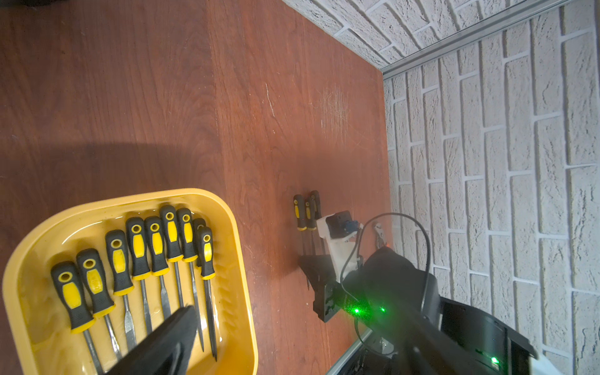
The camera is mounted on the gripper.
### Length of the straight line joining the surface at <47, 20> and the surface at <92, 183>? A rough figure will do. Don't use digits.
One hundred forty-six millimetres.

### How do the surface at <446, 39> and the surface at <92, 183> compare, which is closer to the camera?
The surface at <92, 183>.

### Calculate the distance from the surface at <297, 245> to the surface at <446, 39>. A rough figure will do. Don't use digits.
Six hundred ninety-two millimetres.

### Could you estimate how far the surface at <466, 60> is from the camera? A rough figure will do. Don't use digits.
Five hundred ninety-four millimetres.

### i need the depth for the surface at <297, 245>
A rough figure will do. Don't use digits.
Four hundred one millimetres.

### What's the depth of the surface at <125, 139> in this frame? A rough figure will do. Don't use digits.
Two hundred thirty-one millimetres.

